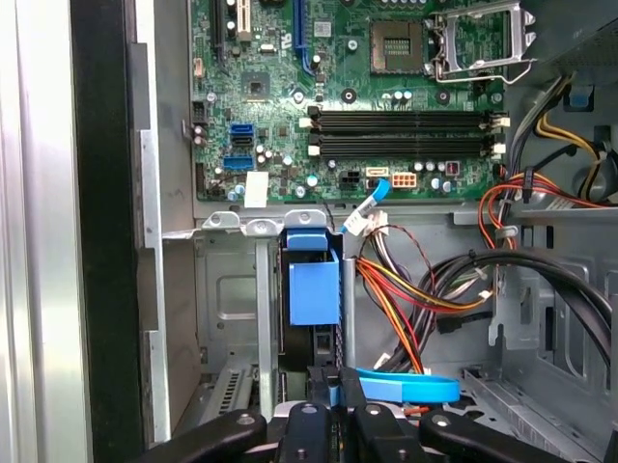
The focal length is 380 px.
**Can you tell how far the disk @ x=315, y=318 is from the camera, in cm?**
About 16.0 centimetres.

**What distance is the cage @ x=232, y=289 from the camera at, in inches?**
12.3 inches, roughly.

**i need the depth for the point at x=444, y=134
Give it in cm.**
Looks like 30.0 centimetres.

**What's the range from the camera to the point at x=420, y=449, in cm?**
Around 8.6 centimetres.

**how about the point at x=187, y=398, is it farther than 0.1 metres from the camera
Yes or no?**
yes

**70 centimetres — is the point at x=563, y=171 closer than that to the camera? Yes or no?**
yes

